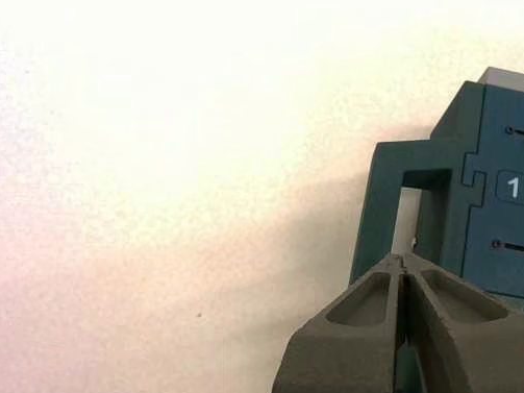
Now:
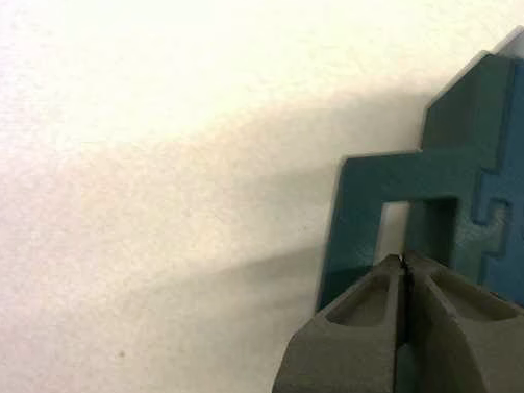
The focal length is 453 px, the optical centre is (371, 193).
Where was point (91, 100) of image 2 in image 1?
[188, 128]
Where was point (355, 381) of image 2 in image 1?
on the gripper
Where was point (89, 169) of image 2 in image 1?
[183, 176]
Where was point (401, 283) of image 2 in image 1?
on the gripper
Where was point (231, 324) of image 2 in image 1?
[283, 294]
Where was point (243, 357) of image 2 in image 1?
[291, 320]
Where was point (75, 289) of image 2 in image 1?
[168, 264]
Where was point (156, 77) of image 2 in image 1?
[235, 113]
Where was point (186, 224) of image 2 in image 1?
[252, 217]
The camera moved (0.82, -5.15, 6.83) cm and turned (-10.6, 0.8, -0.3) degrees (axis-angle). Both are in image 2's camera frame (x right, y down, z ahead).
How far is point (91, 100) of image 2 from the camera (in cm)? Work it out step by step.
In image 1: (188, 128)
Lens distortion: small
Without the rotation = (188, 128) rotated by (10.6, -0.8, 0.3) degrees = (173, 37)
Parallax in x = 173 − 91 = 82 px
Pixels from centre = 173 − 371 = -198 px
Depth = (focal length × move right − pixels from centre × move ahead) ÷ parallax = (453 × 0.82 − (-198) × 6.83) ÷ 82 = (371.46 − (-1352.34)) ÷ 82 = 1723.8 ÷ 82 = 21.0 cm
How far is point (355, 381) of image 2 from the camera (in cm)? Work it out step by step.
In image 1: it moves with the camera, so can't triangulate
Depth ≈ 7.1 cm
